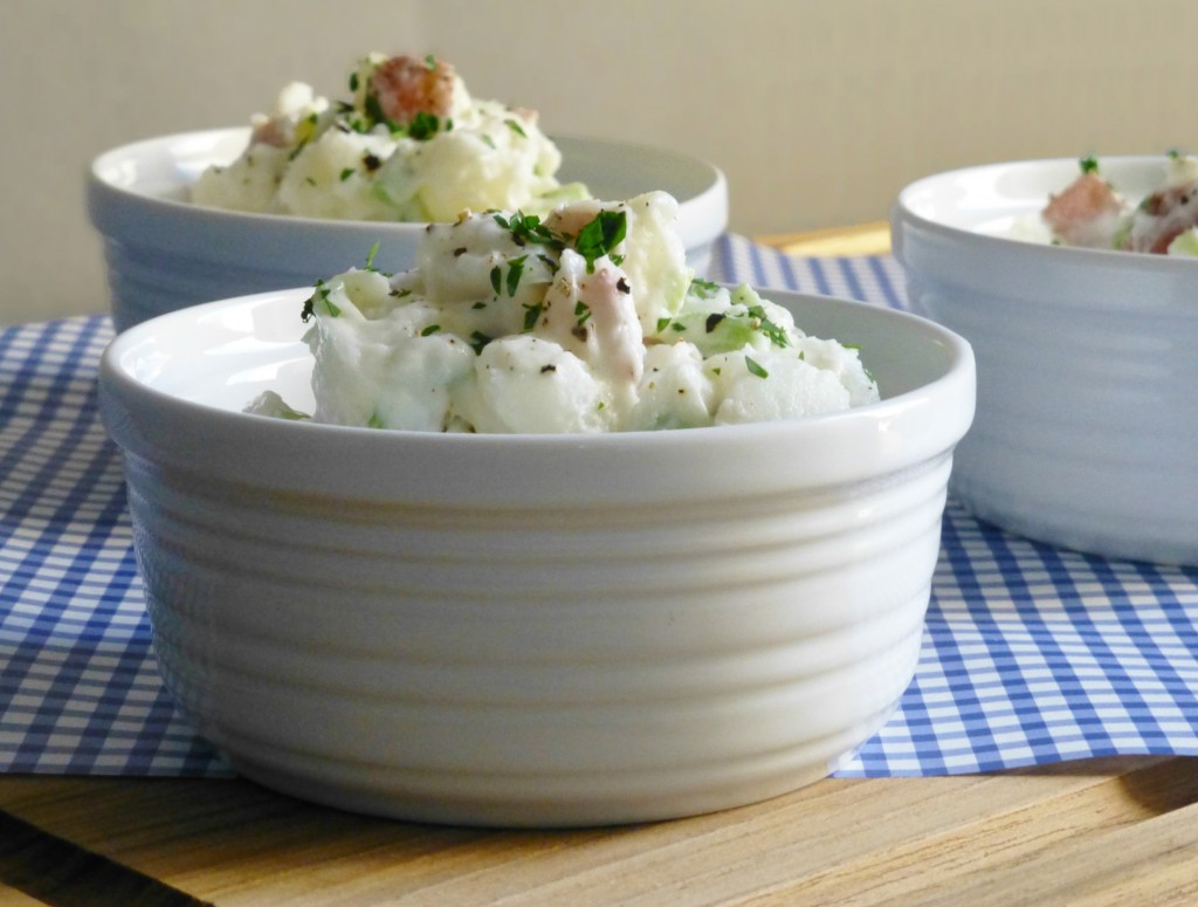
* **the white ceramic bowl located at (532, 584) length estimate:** 10.6 cm
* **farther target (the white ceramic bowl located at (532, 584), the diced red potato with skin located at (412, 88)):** the diced red potato with skin
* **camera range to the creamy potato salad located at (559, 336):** 38.7 cm
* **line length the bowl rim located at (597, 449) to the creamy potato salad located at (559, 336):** 4.2 cm
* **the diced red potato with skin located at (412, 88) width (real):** 1.8 cm
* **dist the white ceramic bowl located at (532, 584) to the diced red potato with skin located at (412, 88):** 23.6 cm
